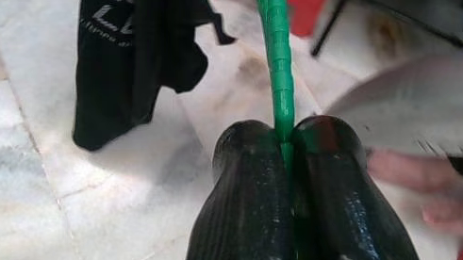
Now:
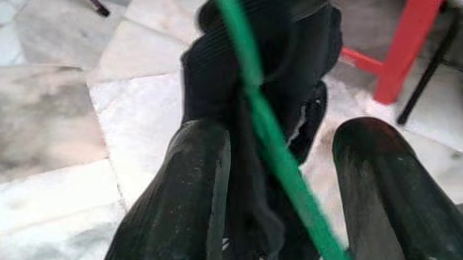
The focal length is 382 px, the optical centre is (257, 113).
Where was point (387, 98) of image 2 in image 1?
[302, 31]
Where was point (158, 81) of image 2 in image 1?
[67, 1]
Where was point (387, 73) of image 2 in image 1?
[303, 4]
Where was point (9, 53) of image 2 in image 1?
out of view
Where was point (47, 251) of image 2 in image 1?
out of view
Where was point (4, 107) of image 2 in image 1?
out of view
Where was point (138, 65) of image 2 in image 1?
out of view
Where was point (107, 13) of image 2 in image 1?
out of view
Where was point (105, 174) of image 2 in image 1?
[4, 96]
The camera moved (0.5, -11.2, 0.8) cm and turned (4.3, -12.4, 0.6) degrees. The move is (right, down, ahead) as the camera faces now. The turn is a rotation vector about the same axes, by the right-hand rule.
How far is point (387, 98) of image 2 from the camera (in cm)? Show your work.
Match in image 1: (302, 31)
Lens distortion: small
Corrected for the turn = (302, 31) rotated by (-4.3, 12.4, -0.6) degrees = (387, 56)
Disparity in y = 56 − 98 = -42 px
Pixels from centre = 56 − 113 = -57 px
Depth = (focal length × move down − pixels from centre × move ahead) / disparity = (382 × (-11.2) − (-57) × 0.8) / (-42) = (-4278.4 − (-45.6)) / (-42) = -4232.8 / (-42) = 100.8 cm
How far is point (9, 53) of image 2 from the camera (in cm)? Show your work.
Match in image 1: out of view, so can't triangulate
Depth by eye ≈ 103.9 cm
